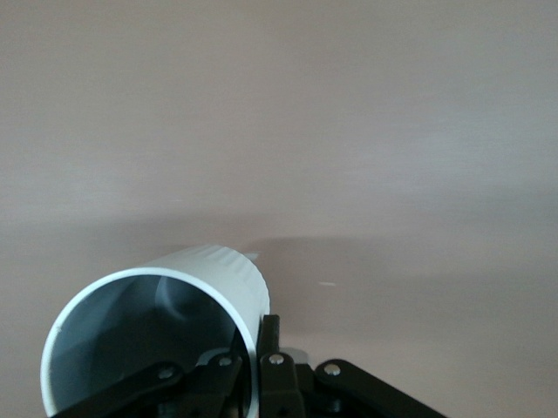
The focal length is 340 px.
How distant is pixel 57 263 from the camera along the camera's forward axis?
0.275 metres

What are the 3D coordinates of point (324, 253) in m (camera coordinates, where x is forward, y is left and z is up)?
(0.262, -0.034, -0.034)

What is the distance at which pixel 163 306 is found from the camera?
0.694 feet

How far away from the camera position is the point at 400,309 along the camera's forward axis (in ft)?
0.855

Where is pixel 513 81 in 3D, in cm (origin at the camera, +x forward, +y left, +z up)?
(24.6, -17.1, 9.5)

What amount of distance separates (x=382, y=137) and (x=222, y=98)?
0.411ft

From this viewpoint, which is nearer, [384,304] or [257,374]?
[257,374]

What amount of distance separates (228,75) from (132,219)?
0.136m

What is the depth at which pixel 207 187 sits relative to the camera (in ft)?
0.866

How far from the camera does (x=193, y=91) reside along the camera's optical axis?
26.0 centimetres

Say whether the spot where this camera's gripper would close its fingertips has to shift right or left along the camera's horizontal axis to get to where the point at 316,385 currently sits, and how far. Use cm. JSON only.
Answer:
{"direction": "right", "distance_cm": 2.2}

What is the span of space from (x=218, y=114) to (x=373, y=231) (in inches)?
5.88

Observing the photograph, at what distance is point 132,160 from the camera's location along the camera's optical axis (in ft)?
0.872

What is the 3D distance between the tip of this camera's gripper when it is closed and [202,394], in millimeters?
73

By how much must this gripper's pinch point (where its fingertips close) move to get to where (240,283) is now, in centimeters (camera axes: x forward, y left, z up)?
(0.3, 0.9, 2.4)

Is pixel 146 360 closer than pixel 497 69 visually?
Yes

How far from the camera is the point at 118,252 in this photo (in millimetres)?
271

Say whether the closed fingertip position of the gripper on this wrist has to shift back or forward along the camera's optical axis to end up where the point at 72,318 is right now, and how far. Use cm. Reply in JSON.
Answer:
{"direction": "back", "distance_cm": 3.1}

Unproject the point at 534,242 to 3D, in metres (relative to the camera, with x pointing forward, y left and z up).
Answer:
(0.252, -0.191, -0.024)

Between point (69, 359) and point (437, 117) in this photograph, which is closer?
point (69, 359)

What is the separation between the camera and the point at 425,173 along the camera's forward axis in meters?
0.254

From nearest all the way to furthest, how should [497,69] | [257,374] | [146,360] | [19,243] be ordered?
[257,374], [146,360], [497,69], [19,243]

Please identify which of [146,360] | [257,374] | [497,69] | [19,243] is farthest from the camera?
[19,243]

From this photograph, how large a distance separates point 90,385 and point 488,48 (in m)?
0.322

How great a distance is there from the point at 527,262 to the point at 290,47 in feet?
0.794

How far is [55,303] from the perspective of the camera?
0.910 feet

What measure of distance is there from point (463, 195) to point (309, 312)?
14.8 cm
